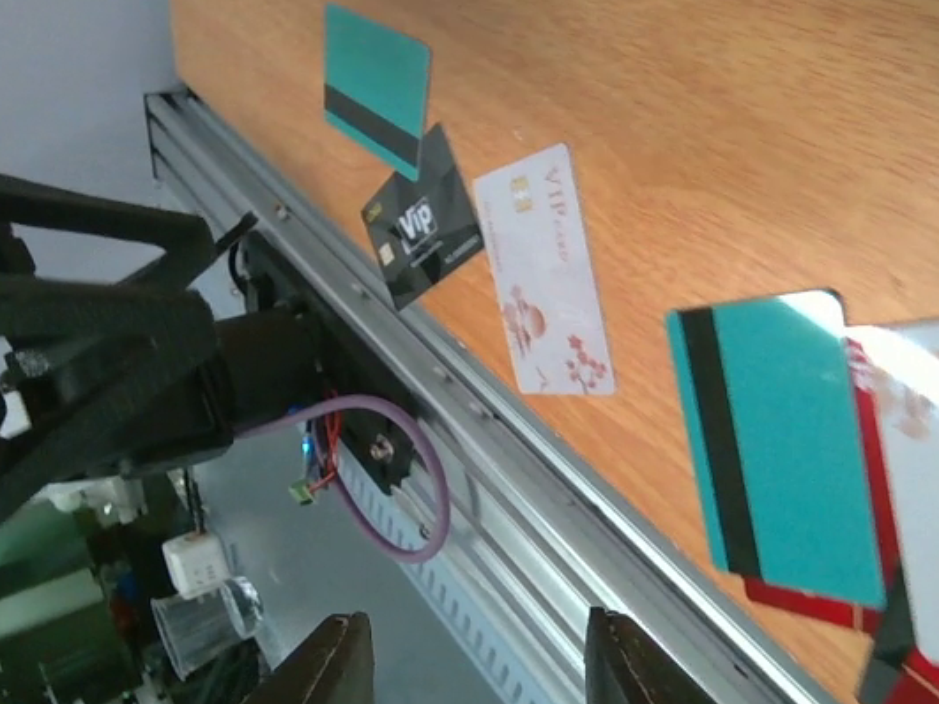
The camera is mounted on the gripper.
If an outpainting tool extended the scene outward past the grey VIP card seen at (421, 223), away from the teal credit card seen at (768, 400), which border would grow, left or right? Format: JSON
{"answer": "left"}

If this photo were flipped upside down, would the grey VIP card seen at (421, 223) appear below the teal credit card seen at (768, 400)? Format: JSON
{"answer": "yes"}

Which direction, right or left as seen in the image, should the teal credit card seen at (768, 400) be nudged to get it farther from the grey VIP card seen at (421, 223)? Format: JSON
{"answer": "right"}

